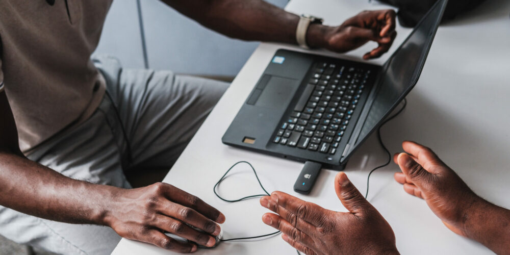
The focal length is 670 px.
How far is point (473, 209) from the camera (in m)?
1.052
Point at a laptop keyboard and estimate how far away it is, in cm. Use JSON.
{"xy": [324, 108], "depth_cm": 124.7}
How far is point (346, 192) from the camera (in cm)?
102.7
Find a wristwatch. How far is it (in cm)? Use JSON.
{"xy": [304, 28], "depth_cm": 143.4}
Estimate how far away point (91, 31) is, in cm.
147.3
